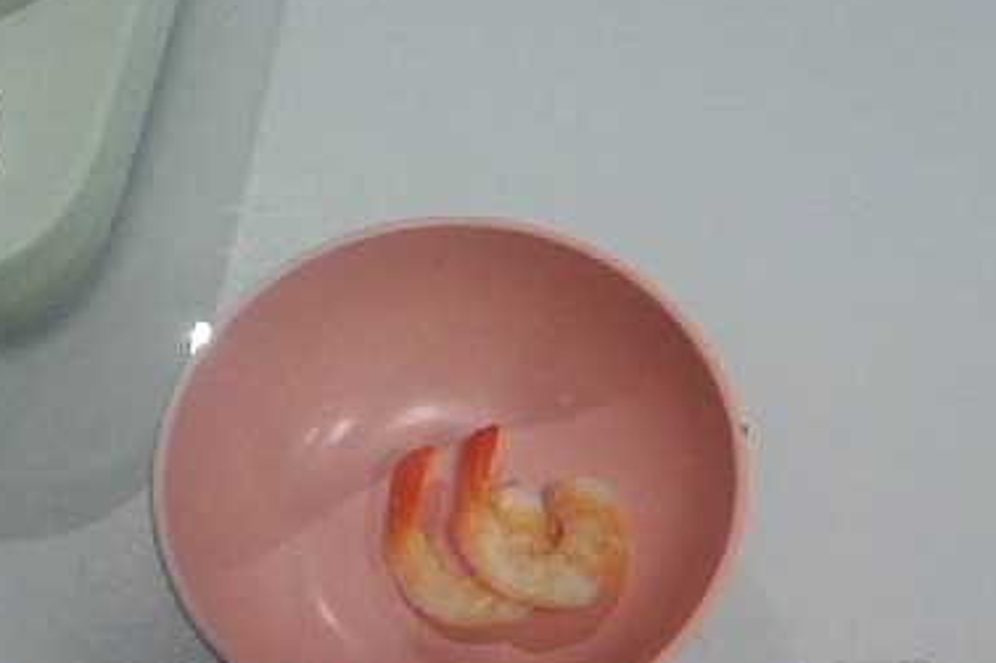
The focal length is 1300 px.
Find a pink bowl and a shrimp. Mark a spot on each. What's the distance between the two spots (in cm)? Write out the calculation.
Pink bowl: pixel (413, 331), depth ≈ 34.8 cm
Shrimp: pixel (548, 548), depth ≈ 33.6 cm
Offset in the image plane ≈ 6.7 cm
Depth offset = 34.8 - 33.6 = 1.2 cm
Total distance = sqrt(offset in the image plane^2 + depth offset^2) = sqrt(6.7^2 + 1.2^2) = 6.8 cm
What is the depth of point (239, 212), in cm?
40.2
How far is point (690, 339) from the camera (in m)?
0.318
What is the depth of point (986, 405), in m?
0.375
